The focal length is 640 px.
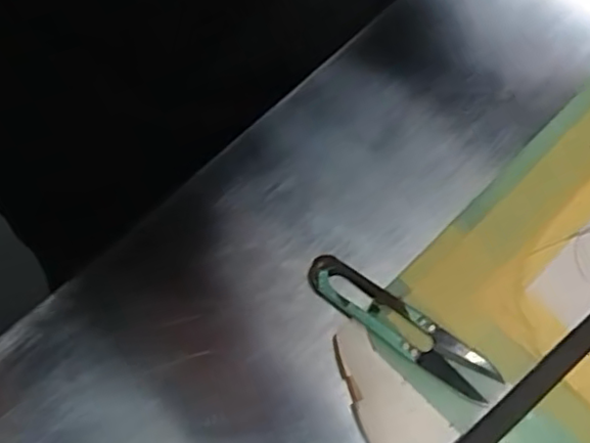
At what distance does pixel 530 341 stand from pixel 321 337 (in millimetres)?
104

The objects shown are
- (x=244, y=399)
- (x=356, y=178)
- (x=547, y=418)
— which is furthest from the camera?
(x=356, y=178)

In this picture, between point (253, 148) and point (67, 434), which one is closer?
point (67, 434)

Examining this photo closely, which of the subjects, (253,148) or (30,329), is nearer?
(30,329)

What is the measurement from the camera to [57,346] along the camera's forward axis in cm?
33.4

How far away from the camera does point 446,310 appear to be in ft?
1.040

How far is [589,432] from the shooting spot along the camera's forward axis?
0.951 feet

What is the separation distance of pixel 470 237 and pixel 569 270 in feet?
0.171

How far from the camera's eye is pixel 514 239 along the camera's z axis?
329 millimetres

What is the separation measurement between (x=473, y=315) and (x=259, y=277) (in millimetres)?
112

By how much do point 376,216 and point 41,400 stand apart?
0.193 m

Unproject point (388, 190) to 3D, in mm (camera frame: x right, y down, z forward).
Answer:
(52, -17, 354)

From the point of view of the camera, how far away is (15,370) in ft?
1.070

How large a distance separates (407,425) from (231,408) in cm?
8.8

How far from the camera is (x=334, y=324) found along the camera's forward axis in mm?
330

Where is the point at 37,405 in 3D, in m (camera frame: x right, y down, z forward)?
(-0.125, 0.090, 0.319)

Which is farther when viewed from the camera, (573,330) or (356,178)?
(356,178)

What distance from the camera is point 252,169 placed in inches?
14.68

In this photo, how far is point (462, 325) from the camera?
0.314m

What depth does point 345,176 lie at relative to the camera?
0.358 meters

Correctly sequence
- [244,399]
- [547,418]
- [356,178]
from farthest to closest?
[356,178] → [244,399] → [547,418]

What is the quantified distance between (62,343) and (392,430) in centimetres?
17.2

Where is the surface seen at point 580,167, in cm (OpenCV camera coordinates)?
(15.5, -2.9, 33.9)
